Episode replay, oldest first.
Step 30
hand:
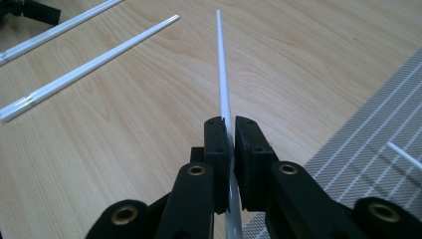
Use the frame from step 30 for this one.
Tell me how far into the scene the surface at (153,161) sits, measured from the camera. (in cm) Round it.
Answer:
21 centimetres
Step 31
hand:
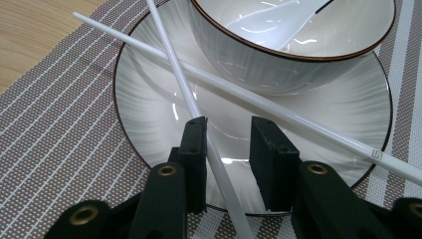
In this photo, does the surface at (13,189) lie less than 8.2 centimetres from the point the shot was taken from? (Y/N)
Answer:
N
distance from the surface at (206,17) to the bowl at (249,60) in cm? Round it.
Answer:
3 centimetres
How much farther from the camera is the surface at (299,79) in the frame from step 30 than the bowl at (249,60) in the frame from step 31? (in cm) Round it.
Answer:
14 centimetres
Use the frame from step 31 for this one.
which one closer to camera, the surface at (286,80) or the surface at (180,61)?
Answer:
the surface at (286,80)
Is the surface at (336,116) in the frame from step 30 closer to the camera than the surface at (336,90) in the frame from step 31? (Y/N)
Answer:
N
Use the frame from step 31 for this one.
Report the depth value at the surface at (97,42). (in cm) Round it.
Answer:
19 centimetres
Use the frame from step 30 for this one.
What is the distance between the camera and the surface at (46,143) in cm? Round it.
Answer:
22 centimetres
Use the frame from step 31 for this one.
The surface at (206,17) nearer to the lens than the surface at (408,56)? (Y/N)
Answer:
Y
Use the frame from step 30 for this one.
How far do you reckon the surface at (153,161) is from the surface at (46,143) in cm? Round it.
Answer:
12 centimetres
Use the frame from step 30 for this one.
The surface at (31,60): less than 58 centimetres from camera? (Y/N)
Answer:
Y
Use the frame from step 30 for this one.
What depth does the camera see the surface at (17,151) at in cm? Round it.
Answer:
22 centimetres
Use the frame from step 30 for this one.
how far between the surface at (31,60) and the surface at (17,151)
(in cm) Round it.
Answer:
13 centimetres
